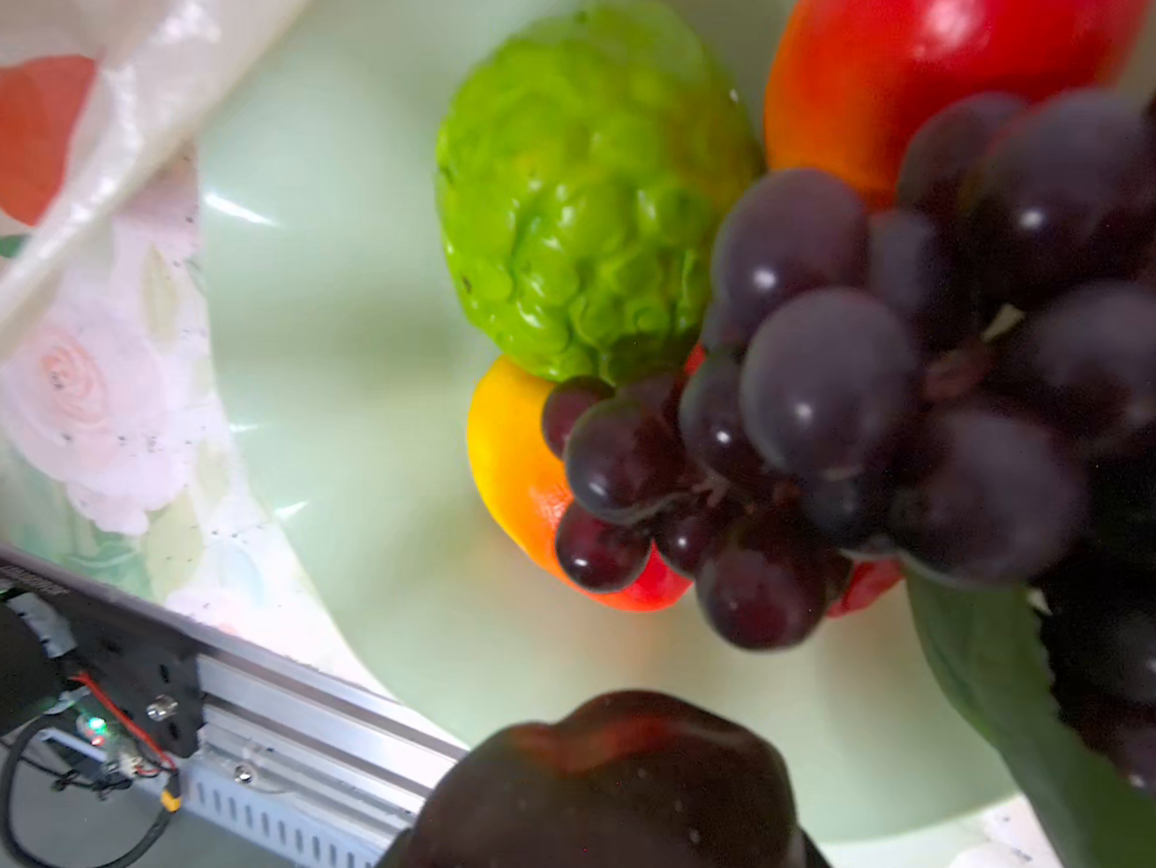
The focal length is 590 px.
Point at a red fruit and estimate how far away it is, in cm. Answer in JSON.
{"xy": [908, 34], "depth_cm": 8.1}
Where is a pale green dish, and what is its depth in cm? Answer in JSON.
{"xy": [355, 358], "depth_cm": 15.7}
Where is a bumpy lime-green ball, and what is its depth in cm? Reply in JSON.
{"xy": [596, 152], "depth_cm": 10.2}
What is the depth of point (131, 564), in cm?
28.6
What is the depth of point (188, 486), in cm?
25.7
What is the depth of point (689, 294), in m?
0.122
